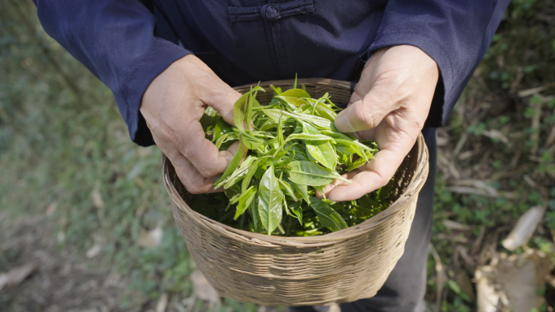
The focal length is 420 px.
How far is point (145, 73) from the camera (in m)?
0.47
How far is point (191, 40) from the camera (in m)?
0.58
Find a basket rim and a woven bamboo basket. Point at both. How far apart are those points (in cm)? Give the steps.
Basket rim: pixel (315, 239), depth ≈ 43.9 cm
Woven bamboo basket: pixel (303, 257), depth ≈ 44.5 cm
Offset in the image plane ≈ 2.3 cm
Depth offset = 44.5 - 43.9 = 0.6 cm
Straight-line distance = √(offset in the image plane² + depth offset²) = √(2.3² + 0.6²) = 2.4 cm
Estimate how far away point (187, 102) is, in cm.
46.6
